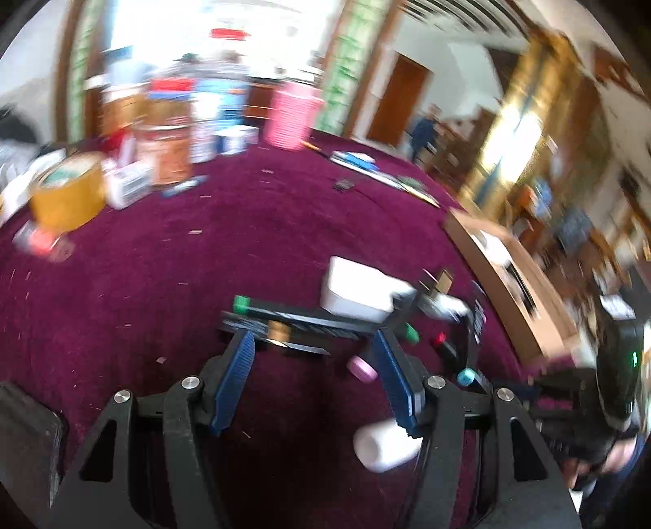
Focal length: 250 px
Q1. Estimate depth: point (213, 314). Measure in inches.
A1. 6.6 in

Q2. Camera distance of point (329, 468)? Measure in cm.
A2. 11.1 cm

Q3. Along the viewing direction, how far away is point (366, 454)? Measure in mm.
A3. 112 mm

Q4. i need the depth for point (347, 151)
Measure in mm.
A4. 578 mm

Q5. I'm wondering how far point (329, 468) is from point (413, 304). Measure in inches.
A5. 5.6 in

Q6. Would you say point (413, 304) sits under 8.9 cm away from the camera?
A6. no

